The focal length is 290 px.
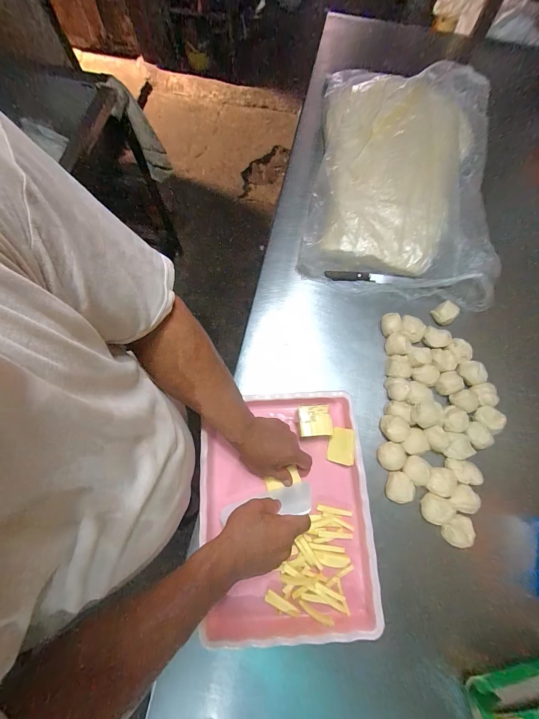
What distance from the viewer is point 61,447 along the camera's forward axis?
0.613 feet

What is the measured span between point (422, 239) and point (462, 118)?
0.363m

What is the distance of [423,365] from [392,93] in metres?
0.652

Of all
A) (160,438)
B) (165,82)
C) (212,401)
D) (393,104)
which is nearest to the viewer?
(160,438)

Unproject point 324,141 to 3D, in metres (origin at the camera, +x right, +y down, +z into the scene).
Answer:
(0.128, -0.504, 0.669)

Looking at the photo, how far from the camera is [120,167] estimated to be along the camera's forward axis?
1066 mm

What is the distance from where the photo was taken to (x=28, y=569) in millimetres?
188

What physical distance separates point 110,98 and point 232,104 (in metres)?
1.451

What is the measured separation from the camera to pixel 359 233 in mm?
598

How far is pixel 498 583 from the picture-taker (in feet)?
1.671

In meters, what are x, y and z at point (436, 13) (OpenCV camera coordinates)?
(0.718, -1.481, 1.239)

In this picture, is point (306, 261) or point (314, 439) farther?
point (306, 261)

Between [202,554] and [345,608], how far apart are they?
0.275 m

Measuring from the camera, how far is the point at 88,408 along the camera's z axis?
19.8 cm

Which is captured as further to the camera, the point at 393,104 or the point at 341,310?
the point at 393,104

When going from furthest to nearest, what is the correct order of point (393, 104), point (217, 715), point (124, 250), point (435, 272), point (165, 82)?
point (165, 82) → point (393, 104) → point (435, 272) → point (217, 715) → point (124, 250)

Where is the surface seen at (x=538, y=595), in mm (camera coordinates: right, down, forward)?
(435, 382, 468)

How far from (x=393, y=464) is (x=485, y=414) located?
196mm

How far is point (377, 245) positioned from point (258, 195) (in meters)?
1.473

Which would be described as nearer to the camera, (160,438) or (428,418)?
(160,438)

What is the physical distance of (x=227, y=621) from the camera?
0.457 meters

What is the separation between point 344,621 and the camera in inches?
17.64

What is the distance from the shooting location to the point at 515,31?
0.887m
